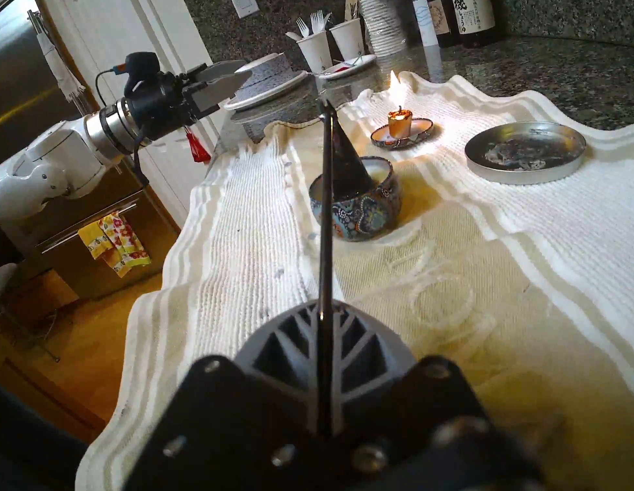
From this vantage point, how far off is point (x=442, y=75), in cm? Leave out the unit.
45.0
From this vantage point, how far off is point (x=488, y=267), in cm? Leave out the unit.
15.0
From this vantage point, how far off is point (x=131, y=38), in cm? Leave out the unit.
105.4
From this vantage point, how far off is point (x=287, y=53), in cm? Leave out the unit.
96.1
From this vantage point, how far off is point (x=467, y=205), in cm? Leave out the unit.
18.6
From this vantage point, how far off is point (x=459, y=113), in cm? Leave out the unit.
30.7
